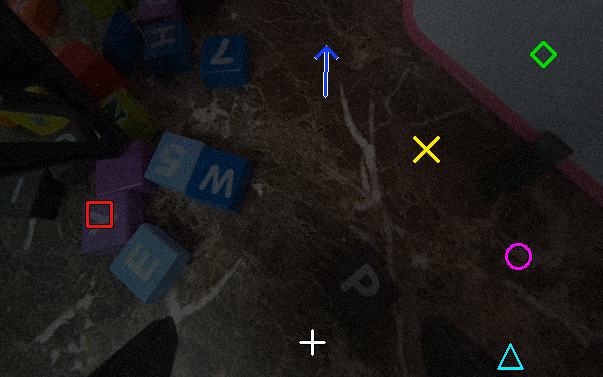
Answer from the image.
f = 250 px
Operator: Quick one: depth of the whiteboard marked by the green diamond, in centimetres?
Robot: 11.7 centimetres
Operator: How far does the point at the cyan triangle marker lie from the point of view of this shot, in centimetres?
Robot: 12.7 centimetres
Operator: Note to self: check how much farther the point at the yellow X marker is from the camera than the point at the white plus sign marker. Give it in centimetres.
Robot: 2.4 centimetres
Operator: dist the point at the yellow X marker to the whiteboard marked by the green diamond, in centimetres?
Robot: 6.2 centimetres
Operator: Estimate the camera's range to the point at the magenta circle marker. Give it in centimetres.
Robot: 13.9 centimetres
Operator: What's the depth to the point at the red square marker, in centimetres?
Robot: 14.7 centimetres
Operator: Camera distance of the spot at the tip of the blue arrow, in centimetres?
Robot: 18.5 centimetres
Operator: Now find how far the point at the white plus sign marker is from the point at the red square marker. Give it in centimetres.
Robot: 14.1 centimetres
